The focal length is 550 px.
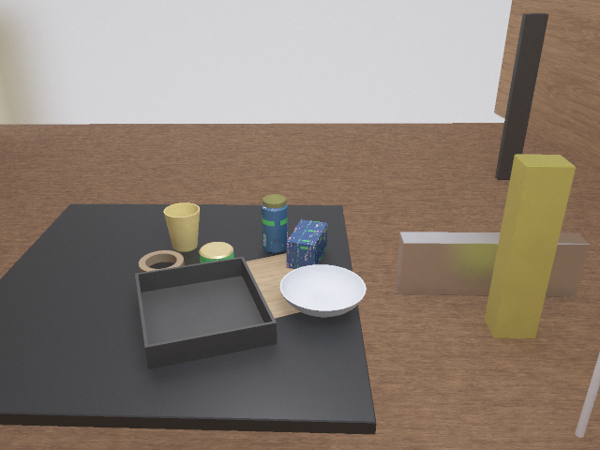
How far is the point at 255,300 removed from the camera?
3.939 ft

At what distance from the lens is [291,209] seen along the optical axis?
166.7cm

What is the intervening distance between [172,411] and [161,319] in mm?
267

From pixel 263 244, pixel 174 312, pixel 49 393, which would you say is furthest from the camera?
pixel 263 244

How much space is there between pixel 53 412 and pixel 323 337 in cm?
51.0

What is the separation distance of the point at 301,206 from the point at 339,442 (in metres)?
0.91

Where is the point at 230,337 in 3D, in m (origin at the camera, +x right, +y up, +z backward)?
(-0.133, -0.215, -1.046)

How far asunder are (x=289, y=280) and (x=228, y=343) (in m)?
0.24

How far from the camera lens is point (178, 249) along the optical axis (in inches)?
56.04

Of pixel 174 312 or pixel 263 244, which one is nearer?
pixel 174 312

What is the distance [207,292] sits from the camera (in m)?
1.25

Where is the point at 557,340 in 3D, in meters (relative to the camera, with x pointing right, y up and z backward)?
(1.157, -0.522, -2.556)

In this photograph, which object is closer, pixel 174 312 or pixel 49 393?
pixel 49 393

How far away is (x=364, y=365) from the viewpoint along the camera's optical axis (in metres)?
1.04

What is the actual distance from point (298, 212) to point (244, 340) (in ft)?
2.14

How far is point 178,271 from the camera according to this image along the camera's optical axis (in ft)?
4.11

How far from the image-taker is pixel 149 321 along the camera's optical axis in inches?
45.14

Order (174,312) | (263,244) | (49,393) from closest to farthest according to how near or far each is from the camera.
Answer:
1. (49,393)
2. (174,312)
3. (263,244)

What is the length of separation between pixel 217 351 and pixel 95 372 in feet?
0.75

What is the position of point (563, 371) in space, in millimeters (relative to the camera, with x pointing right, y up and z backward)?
(1099, -613, -2369)

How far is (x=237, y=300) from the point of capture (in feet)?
4.00

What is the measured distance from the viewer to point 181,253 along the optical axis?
4.648ft
